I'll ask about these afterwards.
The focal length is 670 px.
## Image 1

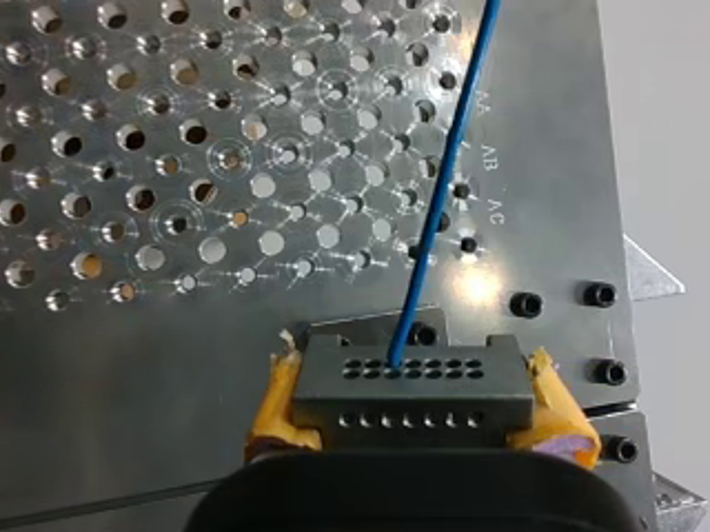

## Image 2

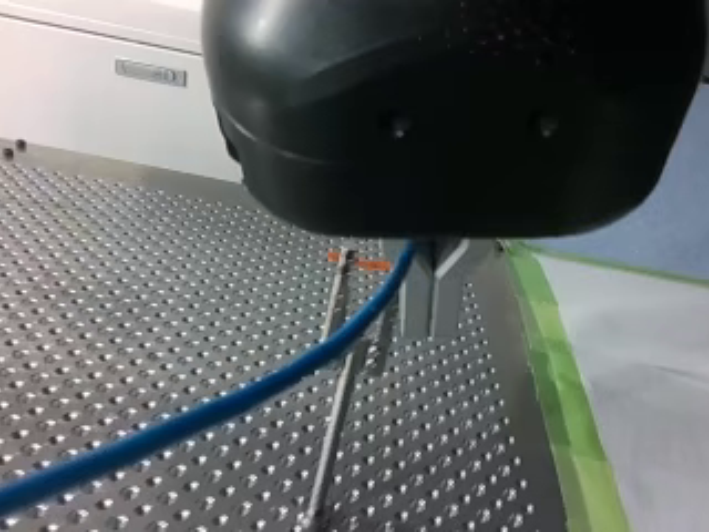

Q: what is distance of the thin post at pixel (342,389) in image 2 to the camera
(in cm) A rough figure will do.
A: Looks like 33 centimetres.
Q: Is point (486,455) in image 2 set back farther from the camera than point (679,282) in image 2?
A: No
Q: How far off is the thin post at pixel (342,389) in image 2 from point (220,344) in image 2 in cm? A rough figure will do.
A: That's roughly 19 centimetres.
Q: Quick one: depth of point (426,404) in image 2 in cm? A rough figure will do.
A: I'd say 48 centimetres.
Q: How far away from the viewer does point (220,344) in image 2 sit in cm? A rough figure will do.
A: Depth: 49 centimetres.
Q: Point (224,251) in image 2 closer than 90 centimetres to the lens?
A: Yes
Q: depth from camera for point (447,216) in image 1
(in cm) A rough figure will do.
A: Somewhere near 24 centimetres.
